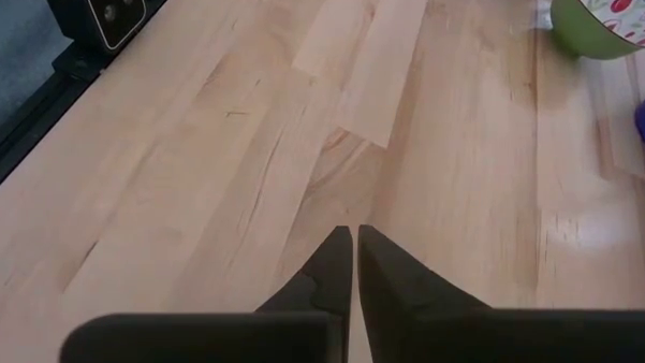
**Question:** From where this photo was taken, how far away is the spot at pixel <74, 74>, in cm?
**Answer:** 21.2

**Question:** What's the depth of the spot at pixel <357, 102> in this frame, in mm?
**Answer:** 273

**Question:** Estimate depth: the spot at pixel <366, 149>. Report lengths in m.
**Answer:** 0.257

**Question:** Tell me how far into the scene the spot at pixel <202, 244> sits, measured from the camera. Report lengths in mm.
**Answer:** 197

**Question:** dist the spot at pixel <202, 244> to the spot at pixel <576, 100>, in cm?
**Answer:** 39.5

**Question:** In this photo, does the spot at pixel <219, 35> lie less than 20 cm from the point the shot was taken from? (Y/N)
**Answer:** N

